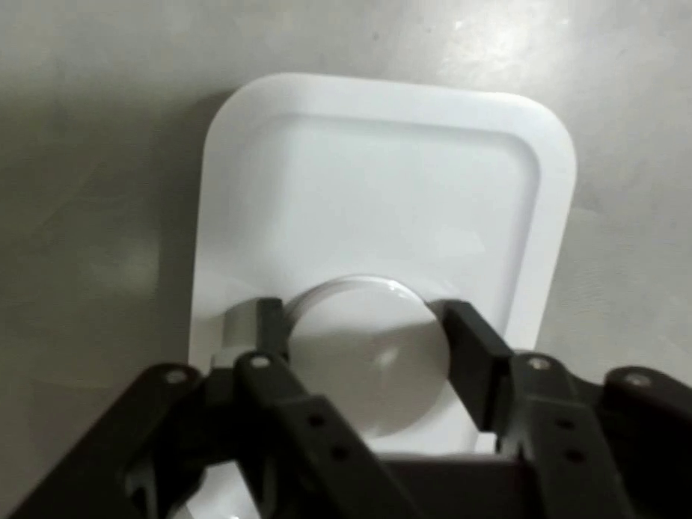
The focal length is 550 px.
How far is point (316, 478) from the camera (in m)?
0.083
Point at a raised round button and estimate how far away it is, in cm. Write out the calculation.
Pixel: (370, 363)
Opposite edges: (319, 285), (421, 416)
Apparent span = √((421 − 319)² + (416 − 285)²) = 166 px
True span ≈ 5.4 cm
Distance = focal length × true span / apparent span = 550 × 5.4 / 166 = 17.9 cm
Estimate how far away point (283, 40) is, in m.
0.178
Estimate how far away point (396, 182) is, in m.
0.176
